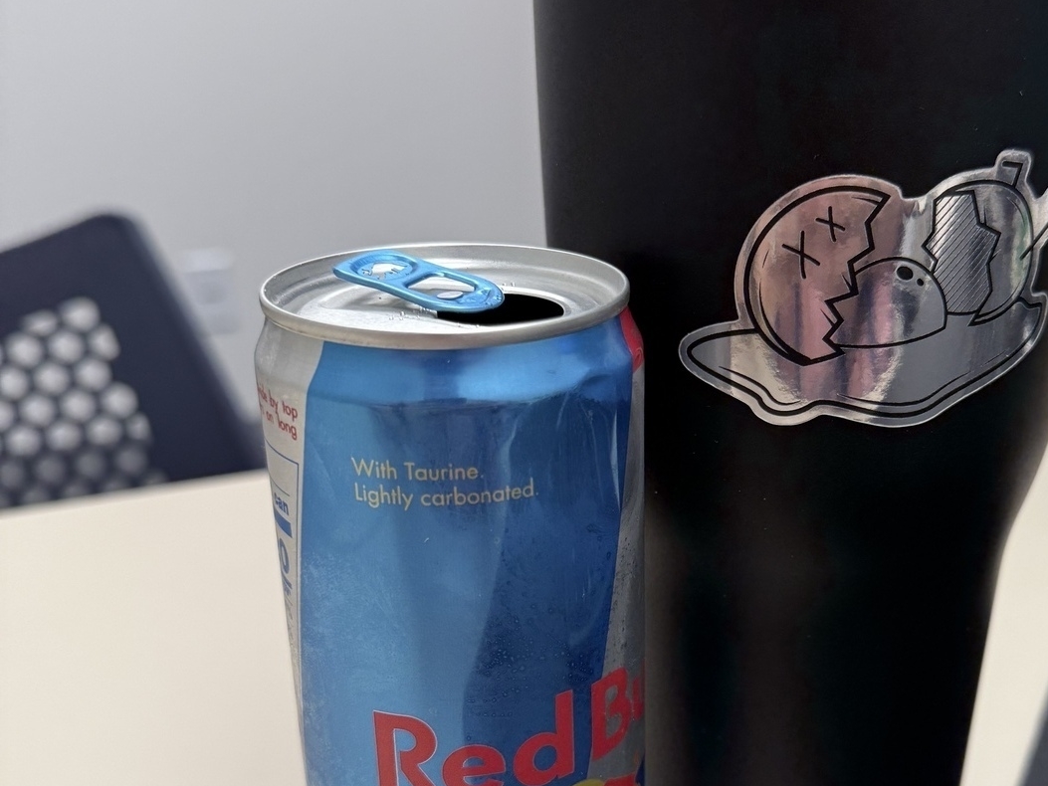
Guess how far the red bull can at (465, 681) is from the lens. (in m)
It's about 0.300 m away.
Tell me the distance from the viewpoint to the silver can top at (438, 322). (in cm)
Somewhere near 30.1 cm.
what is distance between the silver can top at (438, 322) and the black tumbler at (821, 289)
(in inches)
Looks like 2.5 in.
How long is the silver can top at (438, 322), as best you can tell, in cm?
6.0 cm, roughly.
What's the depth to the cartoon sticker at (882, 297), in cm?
Roughly 31.3 cm from the viewpoint.
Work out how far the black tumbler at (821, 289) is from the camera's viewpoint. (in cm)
Depth: 31.4 cm.
